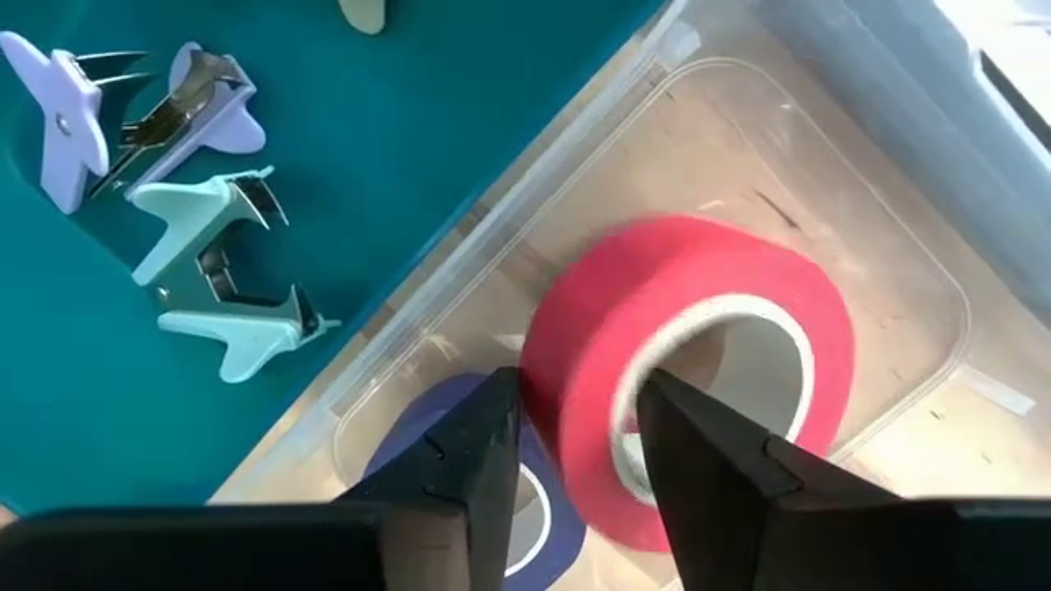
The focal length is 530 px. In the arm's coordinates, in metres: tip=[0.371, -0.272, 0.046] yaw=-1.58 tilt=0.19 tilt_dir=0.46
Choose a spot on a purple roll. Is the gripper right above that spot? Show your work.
Purple roll: pixel (532, 517)
Going straight down, the gripper lands at: (587, 384)
Offset right in the picture: about -0.013 m
Offset up in the picture: about -0.047 m
Picture right, in the arm's axes = (cos(yaw), sin(yaw)) = (cos(-1.58), sin(-1.58)) = (-0.009, -1.000)
Picture up, in the arm's axes = (-sin(yaw), cos(yaw)) = (1.000, -0.009)
Move = offset right * picture right + offset up * picture up = -0.013 * (-0.009, -1.000) + (-0.047) * (1.000, -0.009) = (-0.047, 0.013) m
Goal = tip + move = (0.371, -0.272) + (-0.047, 0.013) = (0.324, -0.259) m
Distance to move = sqrt((-0.047)^2 + 0.013^2) = 0.049 m
Lined up (within 0.02 m)? 0.049 >= 0.02, so no
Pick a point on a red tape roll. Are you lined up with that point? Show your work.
Red tape roll: pixel (706, 312)
Going straight down, the gripper lands at: (587, 384)
Offset right in the picture: about 0.022 m
Offset up in the picture: about 0.017 m
Picture right, in the arm's axes = (cos(yaw), sin(yaw)) = (cos(-1.58), sin(-1.58)) = (-0.009, -1.000)
Picture up, in the arm's axes = (-sin(yaw), cos(yaw)) = (1.000, -0.009)
Move = offset right * picture right + offset up * picture up = 0.022 * (-0.009, -1.000) + 0.017 * (1.000, -0.009) = (0.017, -0.022) m
Goal = tip + move = (0.371, -0.272) + (0.017, -0.022) = (0.388, -0.294) m
Distance to move = sqrt(0.017^2 + (-0.022)^2) = 0.028 m
Lined up (within 0.02 m)? 0.028 >= 0.02, so no
